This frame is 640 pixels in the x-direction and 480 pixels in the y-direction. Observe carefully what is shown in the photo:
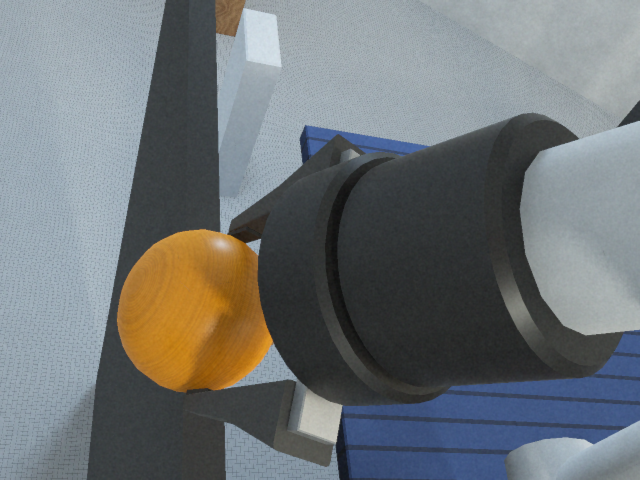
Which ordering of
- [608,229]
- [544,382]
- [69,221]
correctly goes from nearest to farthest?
1. [608,229]
2. [544,382]
3. [69,221]

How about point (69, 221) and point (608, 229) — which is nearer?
point (608, 229)

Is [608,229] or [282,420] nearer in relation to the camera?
[608,229]

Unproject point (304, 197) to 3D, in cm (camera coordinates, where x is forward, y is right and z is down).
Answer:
(23.3, -0.5, -1.3)

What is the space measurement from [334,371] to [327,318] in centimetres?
2.0

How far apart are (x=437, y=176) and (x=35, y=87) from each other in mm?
1881

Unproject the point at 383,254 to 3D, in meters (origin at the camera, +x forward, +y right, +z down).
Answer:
(0.202, 0.017, 0.004)

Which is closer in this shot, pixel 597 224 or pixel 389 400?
pixel 597 224

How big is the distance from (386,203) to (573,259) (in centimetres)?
5.4

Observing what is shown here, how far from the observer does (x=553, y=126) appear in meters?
0.207

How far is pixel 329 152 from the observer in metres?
0.284

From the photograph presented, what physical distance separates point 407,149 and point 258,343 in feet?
2.339

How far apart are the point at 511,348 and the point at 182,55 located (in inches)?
16.91

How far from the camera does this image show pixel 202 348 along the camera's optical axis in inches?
11.36

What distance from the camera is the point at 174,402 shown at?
382mm

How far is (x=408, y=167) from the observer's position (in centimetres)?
21.2

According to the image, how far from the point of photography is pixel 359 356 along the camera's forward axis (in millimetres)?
218

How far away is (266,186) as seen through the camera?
1.919 meters

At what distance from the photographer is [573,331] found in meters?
0.193

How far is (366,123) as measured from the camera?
7.247ft

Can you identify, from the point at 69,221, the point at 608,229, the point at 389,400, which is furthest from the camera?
the point at 69,221

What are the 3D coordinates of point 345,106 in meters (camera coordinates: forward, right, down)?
(2.228, 0.077, -0.403)

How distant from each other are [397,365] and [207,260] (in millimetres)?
108
